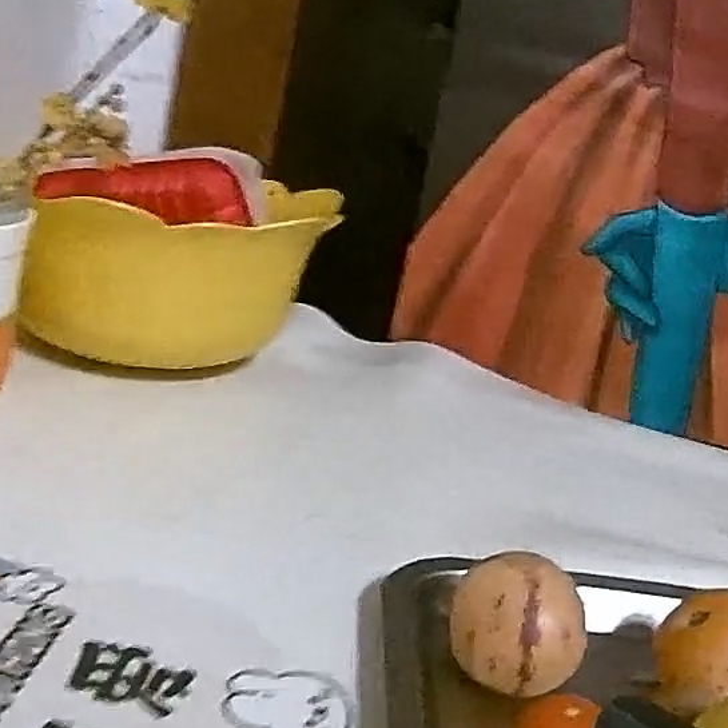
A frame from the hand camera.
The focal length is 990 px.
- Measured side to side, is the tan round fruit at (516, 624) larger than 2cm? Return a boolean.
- true
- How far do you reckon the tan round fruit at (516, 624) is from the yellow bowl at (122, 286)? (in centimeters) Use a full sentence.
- The segment joining the tan round fruit at (516, 624) and the yellow bowl at (122, 286) has a length of 28.0cm.
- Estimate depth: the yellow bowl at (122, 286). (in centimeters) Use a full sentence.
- The camera is separated from the yellow bowl at (122, 286) by 49.7cm.
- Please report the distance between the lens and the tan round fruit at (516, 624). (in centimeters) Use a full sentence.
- In camera coordinates, the tan round fruit at (516, 624) has a depth of 31.5cm.
